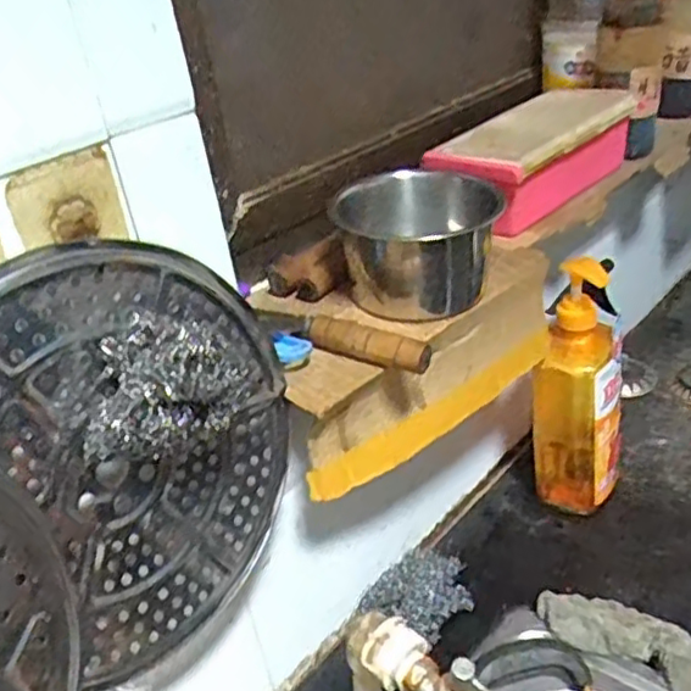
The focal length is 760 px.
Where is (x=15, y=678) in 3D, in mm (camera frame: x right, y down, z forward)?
(-175, 177, 404)

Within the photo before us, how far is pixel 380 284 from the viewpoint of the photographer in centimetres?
59.2

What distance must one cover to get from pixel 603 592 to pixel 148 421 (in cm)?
48.8

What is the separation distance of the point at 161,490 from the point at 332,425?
13.4cm

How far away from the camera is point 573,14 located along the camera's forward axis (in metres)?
0.92

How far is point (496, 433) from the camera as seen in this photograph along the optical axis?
88.3 cm

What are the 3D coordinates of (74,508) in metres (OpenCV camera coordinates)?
(-0.153, 0.093, 0.430)

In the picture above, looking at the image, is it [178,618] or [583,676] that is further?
[583,676]

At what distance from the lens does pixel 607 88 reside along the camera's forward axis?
0.81 m

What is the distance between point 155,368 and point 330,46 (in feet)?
2.48

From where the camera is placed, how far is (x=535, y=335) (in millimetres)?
693

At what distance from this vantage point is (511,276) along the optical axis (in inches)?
25.39

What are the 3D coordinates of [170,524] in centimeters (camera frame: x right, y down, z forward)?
(-10.9, 11.2, 47.3)

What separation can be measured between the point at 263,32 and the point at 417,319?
0.57 m

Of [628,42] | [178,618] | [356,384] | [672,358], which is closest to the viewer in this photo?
[178,618]

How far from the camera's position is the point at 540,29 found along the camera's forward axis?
3.113 ft

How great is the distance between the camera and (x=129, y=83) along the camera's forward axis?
1.435 ft

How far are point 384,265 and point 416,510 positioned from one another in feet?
1.06

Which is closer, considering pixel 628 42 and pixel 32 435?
pixel 32 435

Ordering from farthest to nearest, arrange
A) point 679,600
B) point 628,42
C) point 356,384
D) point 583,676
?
1. point 628,42
2. point 679,600
3. point 583,676
4. point 356,384

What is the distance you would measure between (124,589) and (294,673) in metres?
0.28

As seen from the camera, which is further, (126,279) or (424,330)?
(424,330)

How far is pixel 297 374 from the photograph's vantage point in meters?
0.54
